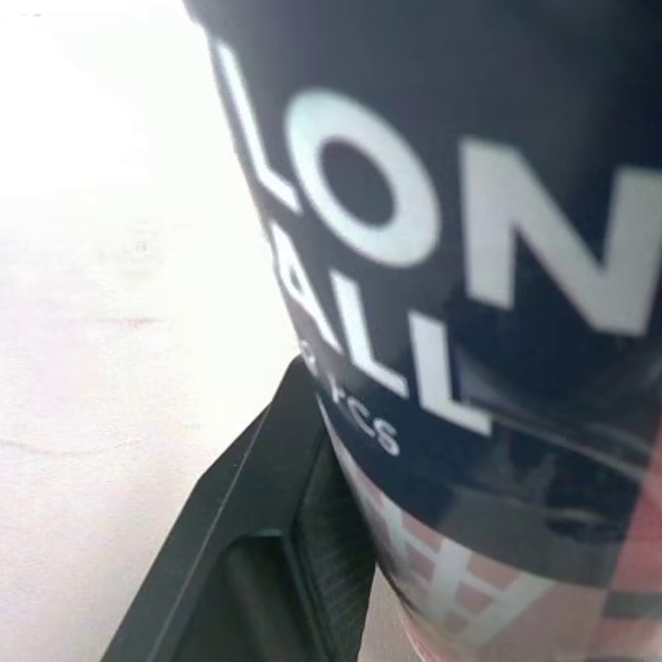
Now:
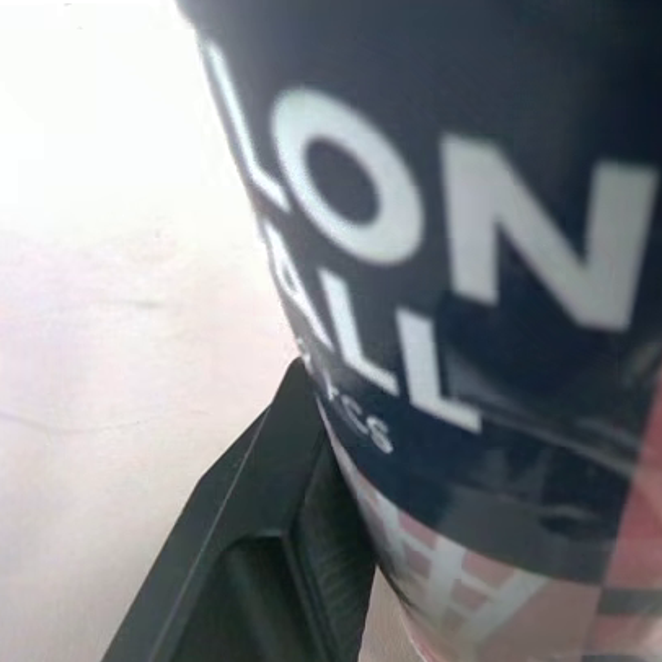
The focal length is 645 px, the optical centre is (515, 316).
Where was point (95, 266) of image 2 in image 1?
[82, 283]
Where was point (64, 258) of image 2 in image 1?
[51, 276]
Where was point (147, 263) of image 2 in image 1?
[134, 278]
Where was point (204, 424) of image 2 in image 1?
[195, 440]
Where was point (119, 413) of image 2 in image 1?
[111, 431]
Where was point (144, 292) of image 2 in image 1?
[132, 308]
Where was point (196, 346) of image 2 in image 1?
[185, 361]
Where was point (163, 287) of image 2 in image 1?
[151, 302]
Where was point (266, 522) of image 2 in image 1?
on the gripper
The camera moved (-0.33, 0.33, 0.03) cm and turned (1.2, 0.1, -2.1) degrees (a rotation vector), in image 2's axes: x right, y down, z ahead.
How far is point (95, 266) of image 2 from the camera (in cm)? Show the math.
In image 1: (82, 283)
Lens distortion: too large to triangulate
Depth ≈ 14.6 cm
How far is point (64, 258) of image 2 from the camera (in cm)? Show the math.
In image 1: (51, 276)
Lens distortion: too large to triangulate
Depth ≈ 14.7 cm
